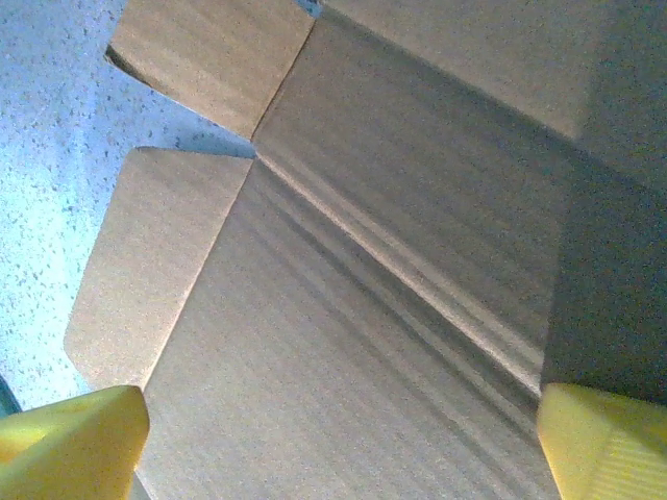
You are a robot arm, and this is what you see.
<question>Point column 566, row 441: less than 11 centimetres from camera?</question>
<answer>Yes.</answer>
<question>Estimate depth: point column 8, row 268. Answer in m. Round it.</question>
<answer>0.27 metres.</answer>
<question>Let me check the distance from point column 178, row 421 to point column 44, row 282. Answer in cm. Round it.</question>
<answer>13 centimetres.</answer>
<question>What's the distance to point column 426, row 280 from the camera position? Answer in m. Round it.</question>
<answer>0.11 metres.</answer>
